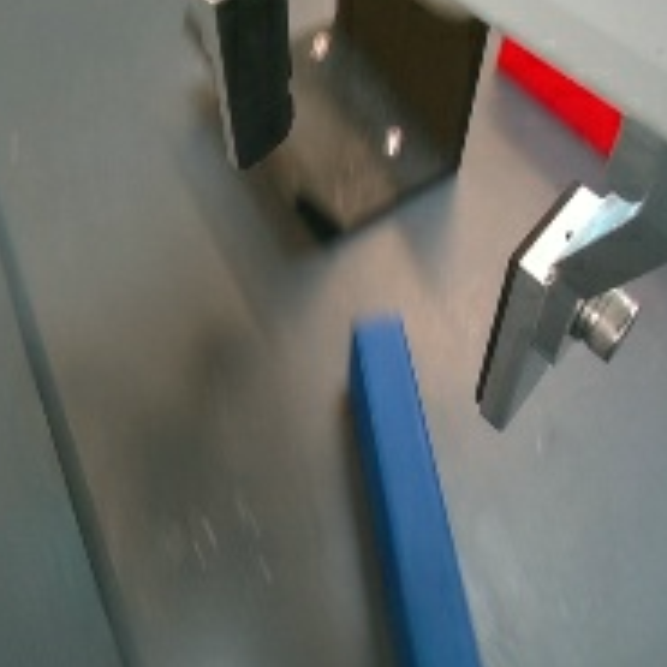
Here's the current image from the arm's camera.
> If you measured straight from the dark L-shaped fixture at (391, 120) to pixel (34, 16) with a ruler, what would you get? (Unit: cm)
approximately 23.7 centimeters
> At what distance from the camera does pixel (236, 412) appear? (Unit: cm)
approximately 24.0 centimeters
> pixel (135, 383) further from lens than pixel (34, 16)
nope
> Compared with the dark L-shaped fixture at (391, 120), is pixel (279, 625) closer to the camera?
yep
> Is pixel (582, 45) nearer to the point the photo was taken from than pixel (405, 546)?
yep
